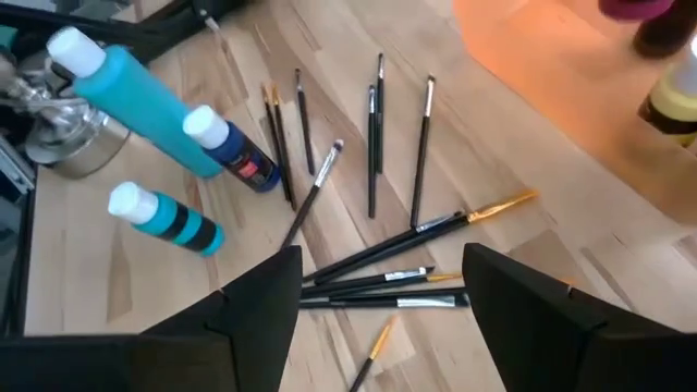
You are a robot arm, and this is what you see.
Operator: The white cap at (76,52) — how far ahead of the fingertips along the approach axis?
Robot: approx. 0.171 meters
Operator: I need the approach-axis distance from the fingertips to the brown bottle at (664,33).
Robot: approx. 0.190 meters
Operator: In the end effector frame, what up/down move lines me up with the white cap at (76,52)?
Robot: 0.064 meters up
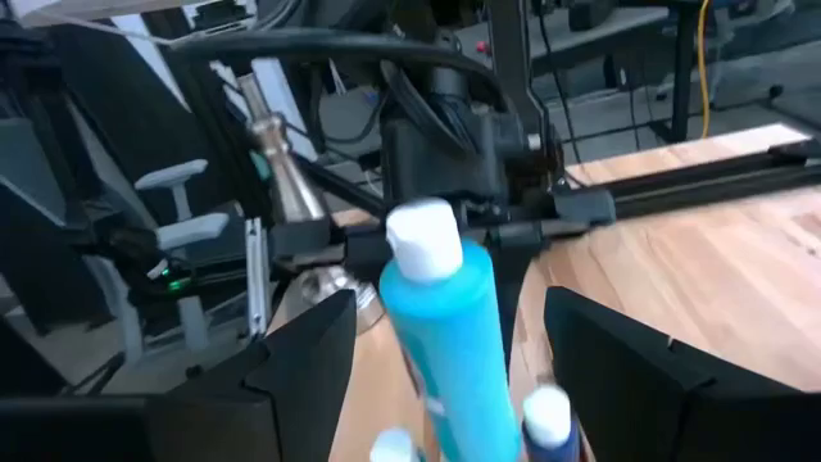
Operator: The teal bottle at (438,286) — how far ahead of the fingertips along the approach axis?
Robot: approx. 0.038 meters
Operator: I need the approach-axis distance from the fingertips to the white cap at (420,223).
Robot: approx. 0.041 meters
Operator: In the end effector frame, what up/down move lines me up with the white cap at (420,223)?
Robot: 0.007 meters up
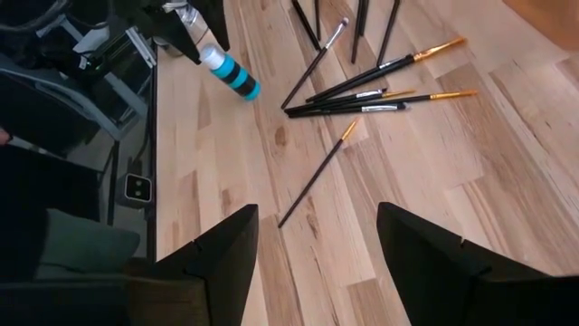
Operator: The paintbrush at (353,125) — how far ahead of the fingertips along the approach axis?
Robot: approx. 0.249 meters
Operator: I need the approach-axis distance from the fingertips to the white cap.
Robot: approx. 0.307 meters
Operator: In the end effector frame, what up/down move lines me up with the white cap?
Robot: 0.049 meters up
